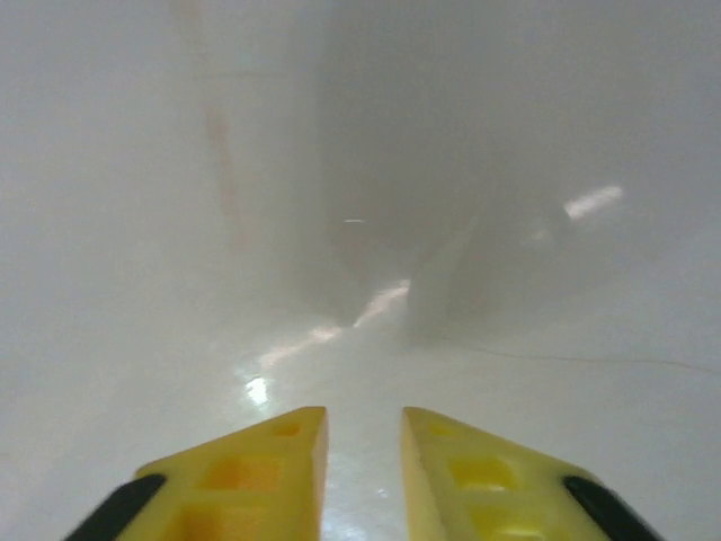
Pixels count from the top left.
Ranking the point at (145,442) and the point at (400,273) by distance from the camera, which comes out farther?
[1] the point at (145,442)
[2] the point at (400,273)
1

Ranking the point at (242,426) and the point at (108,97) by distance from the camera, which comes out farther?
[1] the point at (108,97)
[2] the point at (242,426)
2

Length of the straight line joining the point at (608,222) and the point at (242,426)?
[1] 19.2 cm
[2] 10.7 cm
2

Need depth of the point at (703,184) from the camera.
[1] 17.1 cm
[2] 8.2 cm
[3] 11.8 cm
2

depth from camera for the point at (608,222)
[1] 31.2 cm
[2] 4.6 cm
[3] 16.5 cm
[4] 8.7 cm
4

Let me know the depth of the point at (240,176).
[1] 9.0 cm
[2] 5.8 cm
1

